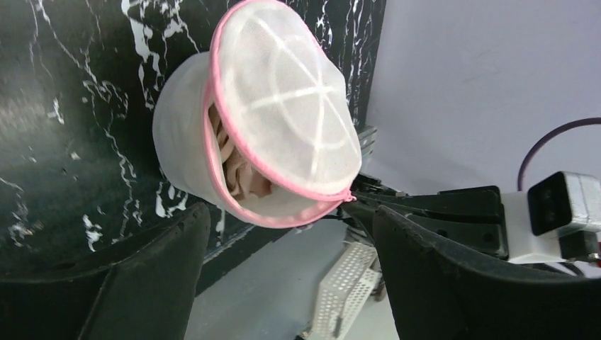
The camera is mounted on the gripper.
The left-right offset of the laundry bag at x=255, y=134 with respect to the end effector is 2.3 centimetres to the left.
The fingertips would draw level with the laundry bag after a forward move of 6.1 centimetres.
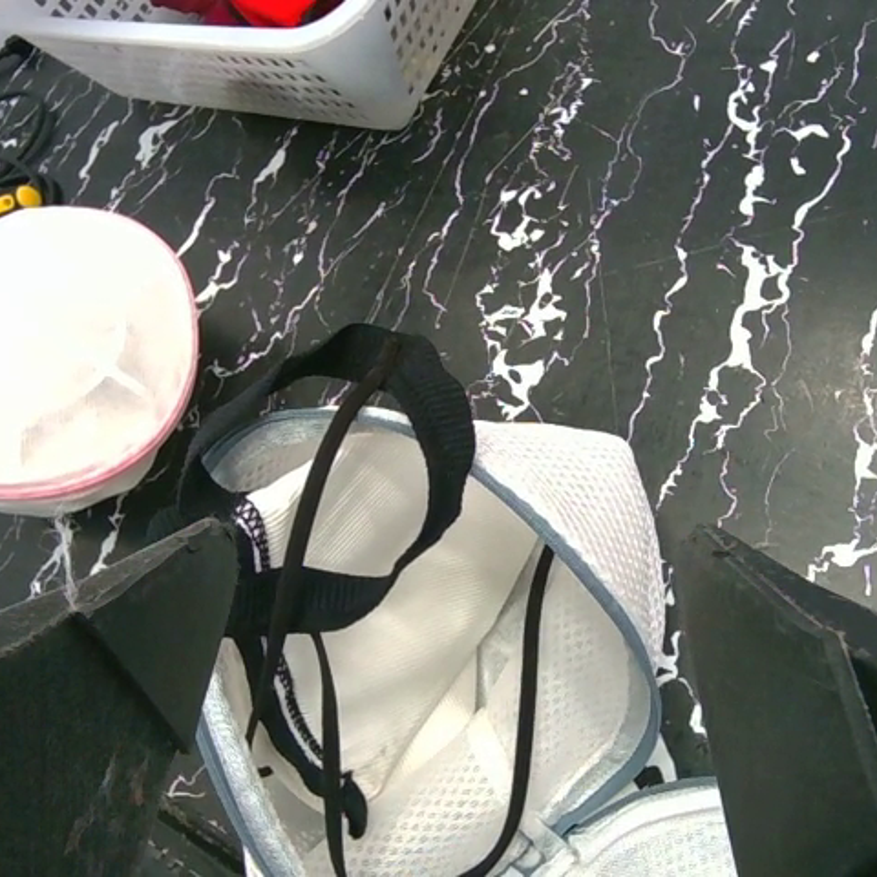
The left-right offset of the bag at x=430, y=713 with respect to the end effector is 1.4 centimetres to the left.
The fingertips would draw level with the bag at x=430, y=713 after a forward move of 2.4 centimetres.
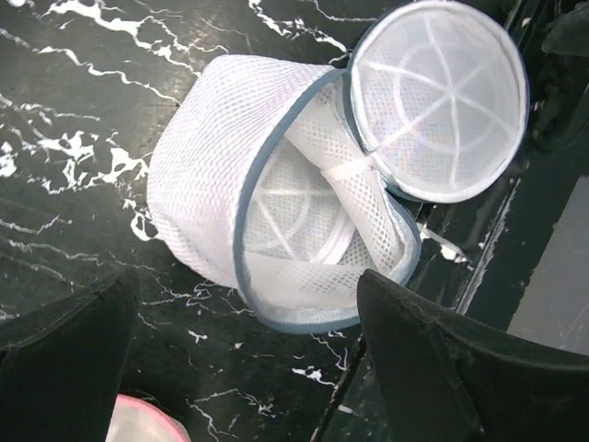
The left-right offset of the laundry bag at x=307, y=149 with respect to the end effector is 3.8 centimetres to the right.
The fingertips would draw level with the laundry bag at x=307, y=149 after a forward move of 12.5 centimetres.
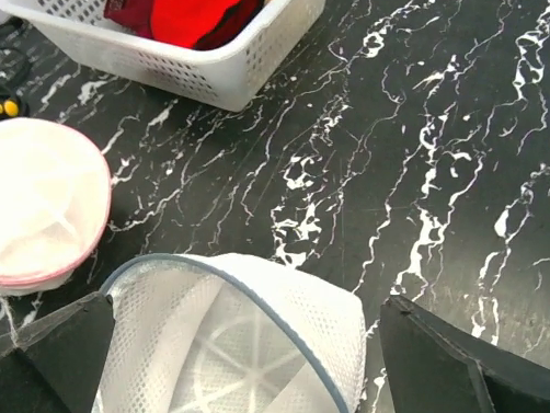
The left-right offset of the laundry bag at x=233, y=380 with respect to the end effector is 1.7 centimetres to the left.
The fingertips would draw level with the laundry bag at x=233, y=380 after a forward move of 7.3 centimetres.
